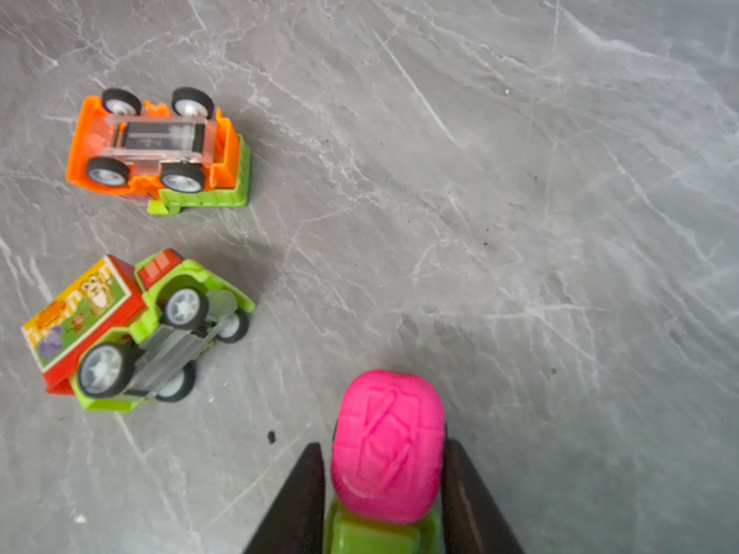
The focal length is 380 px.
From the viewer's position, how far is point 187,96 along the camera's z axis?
122 millimetres

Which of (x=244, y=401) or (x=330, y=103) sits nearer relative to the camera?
(x=244, y=401)

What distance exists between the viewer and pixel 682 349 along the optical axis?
11.6 cm

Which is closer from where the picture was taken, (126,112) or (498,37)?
(126,112)

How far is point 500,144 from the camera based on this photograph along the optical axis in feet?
0.46

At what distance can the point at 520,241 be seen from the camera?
0.13 meters

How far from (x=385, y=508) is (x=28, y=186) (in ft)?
0.58

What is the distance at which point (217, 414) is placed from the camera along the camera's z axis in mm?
125

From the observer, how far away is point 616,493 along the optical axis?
10.9cm

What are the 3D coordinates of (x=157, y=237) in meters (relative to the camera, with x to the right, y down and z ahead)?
(-0.079, -0.015, 0.144)

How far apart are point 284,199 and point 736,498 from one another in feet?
0.54

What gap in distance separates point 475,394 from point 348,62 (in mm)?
133

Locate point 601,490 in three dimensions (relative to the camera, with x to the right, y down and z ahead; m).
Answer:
(0.066, 0.056, 0.110)

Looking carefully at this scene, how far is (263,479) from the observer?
0.391 feet

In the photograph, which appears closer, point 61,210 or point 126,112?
point 126,112

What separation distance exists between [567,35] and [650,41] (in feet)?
0.11

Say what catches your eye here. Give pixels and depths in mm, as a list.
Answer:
- orange car (156, 150): 119 mm
- pink drum (387, 443): 86 mm

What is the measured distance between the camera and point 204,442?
0.12 m
